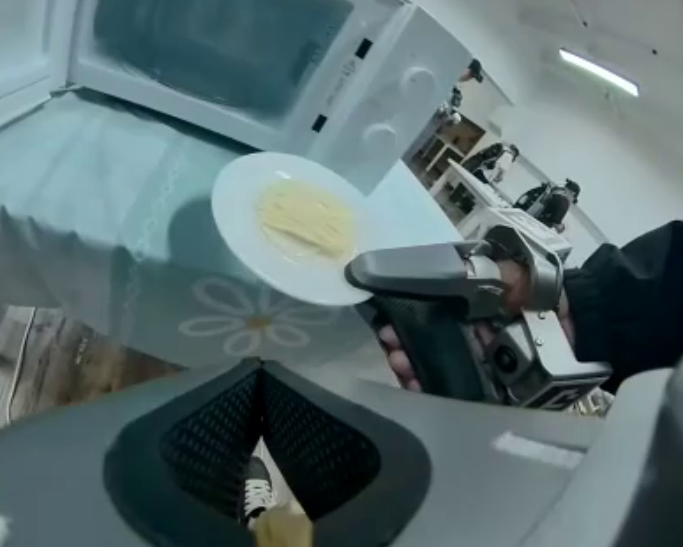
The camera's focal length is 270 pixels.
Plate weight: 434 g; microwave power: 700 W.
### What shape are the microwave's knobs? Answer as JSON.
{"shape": "round"}

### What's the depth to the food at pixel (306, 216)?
roughly 8.2 inches

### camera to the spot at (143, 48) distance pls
roughly 8.0 inches

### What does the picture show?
A hand-held gripper holds a plate of pale yellow food in front of an open microwave on a cloth-covered table, with people in the background.

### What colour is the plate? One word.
White

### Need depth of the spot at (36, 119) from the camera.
roughly 4.7 inches

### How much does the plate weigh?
434 g

